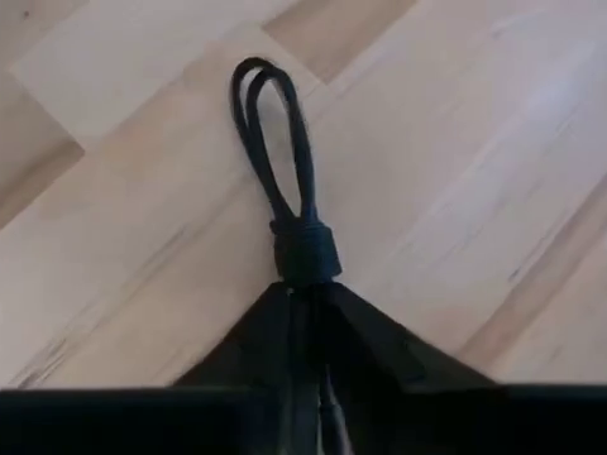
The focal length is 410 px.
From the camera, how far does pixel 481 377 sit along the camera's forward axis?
0.207 ft

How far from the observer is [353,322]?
0.081 metres

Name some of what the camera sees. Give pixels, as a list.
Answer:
- bundled black USB cable (277, 152)

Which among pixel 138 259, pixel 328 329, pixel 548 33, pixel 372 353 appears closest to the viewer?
pixel 372 353

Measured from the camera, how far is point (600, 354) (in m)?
0.121

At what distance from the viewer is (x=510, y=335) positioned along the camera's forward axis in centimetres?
12.1

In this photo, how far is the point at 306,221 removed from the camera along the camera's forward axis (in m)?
0.117

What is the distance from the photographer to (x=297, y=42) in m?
0.137

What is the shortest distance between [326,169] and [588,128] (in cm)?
8.5

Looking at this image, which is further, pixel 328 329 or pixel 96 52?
pixel 96 52

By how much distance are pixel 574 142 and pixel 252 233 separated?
10.6 centimetres

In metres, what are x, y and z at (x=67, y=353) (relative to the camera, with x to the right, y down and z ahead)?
(-0.067, 0.036, 0.111)

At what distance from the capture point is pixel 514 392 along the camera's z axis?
3.7 centimetres

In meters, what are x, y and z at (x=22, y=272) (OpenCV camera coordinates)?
(-0.084, 0.013, 0.115)

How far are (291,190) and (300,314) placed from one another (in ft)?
0.130

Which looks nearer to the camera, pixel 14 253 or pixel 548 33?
pixel 14 253

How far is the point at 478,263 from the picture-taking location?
4.92 inches

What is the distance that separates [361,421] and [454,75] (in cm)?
11.3
